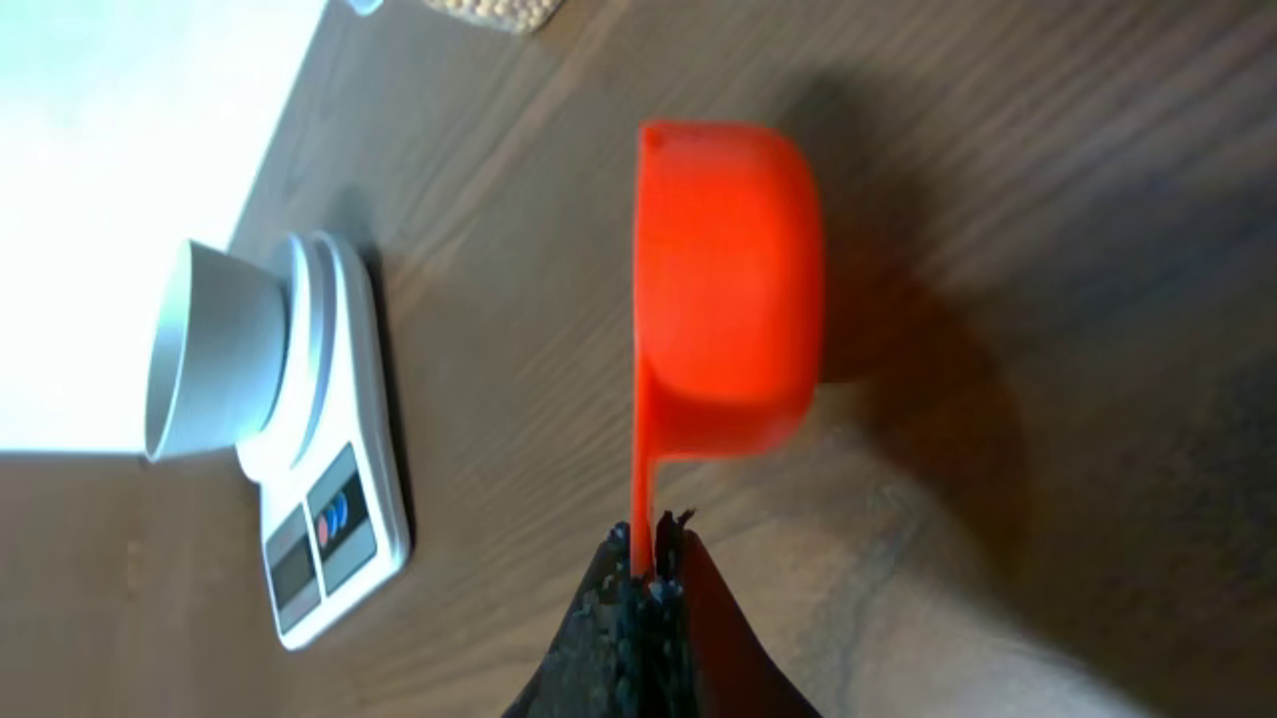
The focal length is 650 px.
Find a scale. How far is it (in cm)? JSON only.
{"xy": [316, 455], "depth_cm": 33.3}
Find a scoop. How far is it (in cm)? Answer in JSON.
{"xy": [729, 252], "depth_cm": 9.7}
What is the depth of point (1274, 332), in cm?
9.6
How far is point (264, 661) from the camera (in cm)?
42.8
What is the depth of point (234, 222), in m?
0.68
